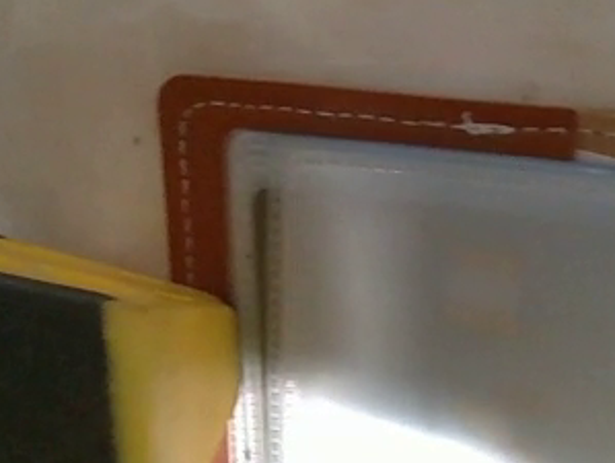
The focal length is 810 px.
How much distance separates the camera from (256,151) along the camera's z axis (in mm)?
114

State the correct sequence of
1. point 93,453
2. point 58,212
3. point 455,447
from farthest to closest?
point 58,212, point 455,447, point 93,453

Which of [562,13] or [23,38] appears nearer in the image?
[562,13]

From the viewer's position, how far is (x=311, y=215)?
0.110 m

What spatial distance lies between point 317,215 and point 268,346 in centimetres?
2.2

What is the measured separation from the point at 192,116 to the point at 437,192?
0.038 m

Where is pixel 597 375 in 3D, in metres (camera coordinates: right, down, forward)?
(0.036, 0.018, 0.097)

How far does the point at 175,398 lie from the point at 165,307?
0.011m

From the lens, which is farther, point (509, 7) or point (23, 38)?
point (23, 38)

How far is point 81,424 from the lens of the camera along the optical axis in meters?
0.084

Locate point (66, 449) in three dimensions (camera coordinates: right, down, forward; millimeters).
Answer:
(-25, 22, 84)

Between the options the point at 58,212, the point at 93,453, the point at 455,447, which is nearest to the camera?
the point at 93,453

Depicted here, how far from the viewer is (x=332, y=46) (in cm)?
10.8

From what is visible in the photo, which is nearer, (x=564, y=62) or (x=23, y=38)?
(x=564, y=62)

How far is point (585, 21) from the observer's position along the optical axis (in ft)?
0.312

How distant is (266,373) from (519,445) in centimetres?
3.8

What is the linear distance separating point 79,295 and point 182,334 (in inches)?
0.67

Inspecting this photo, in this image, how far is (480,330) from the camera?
0.339ft

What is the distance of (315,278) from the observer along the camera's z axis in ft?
0.367

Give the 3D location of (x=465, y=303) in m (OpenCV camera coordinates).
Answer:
(0.021, 0.009, 0.103)

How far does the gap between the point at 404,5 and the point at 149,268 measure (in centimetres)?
5.8

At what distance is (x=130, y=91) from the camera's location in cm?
12.2

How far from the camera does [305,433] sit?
0.121 m
